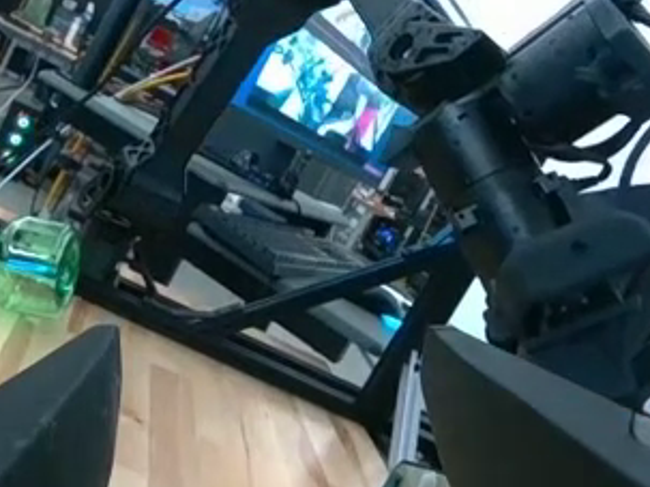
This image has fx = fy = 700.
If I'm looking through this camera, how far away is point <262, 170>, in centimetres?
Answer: 119.5 cm
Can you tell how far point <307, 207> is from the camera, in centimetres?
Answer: 128.9 cm
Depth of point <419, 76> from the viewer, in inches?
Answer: 16.6 in
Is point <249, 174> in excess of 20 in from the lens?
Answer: Yes
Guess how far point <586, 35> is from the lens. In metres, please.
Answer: 0.367 m
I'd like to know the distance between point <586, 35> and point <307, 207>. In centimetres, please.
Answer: 93.8 cm
